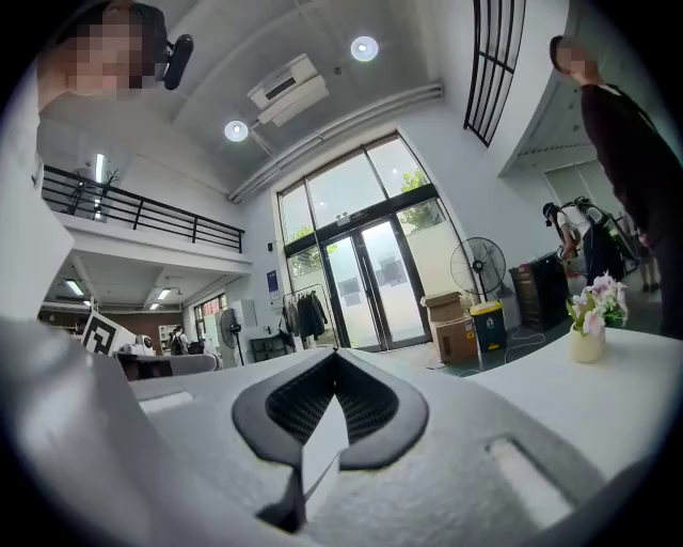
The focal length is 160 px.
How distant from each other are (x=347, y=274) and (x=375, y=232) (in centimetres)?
96.3

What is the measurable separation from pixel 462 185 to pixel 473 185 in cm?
19.1

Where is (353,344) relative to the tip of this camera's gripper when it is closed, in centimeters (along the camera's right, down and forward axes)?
(32.3, 136.6, 278.9)

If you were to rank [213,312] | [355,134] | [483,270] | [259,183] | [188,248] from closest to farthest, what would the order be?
[483,270], [188,248], [355,134], [259,183], [213,312]

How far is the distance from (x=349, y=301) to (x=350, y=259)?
0.82 m

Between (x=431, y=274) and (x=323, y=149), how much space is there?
3612 mm

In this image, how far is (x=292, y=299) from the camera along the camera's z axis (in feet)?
10.11

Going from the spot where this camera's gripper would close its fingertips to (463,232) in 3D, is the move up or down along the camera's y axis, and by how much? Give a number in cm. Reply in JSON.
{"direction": "up", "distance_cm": 63.2}

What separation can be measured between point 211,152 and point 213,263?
3.12 m

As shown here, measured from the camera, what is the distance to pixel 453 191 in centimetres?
220.3

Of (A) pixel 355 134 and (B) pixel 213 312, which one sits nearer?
(A) pixel 355 134

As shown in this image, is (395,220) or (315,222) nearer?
(395,220)

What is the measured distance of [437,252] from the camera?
249.7 centimetres

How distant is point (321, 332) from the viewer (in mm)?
2545

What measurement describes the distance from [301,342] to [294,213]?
302.1 centimetres

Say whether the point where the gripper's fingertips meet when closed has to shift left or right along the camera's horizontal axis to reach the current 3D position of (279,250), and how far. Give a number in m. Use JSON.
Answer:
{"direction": "left", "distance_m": 1.304}

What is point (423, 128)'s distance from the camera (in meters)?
2.48

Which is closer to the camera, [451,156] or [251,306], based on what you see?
[451,156]

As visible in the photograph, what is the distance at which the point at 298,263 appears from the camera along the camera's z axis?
3.60m

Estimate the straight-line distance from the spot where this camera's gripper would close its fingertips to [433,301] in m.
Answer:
2.37

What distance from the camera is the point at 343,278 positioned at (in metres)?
3.15

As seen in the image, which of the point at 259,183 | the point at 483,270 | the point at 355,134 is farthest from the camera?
the point at 259,183

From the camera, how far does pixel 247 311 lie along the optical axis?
343.0 cm

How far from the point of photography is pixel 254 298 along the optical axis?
3621mm

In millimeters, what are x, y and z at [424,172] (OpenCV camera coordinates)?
(1694, -1890, 2648)

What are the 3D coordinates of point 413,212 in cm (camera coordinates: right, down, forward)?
(141.1, -106.4, 273.1)

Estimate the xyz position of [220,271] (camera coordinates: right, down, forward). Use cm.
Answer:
(-260.2, 4.9, 315.7)
